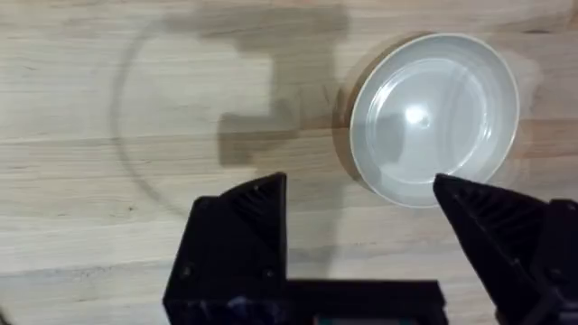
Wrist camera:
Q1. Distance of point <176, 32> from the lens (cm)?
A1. 30.0 centimeters

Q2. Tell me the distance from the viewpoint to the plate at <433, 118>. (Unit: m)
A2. 0.348 meters

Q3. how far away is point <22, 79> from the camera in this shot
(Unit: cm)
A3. 29.7 centimeters

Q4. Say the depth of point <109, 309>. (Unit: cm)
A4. 37.0 centimeters

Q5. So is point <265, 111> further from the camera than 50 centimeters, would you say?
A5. Nope

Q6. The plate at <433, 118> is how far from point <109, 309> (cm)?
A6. 41.4 centimeters

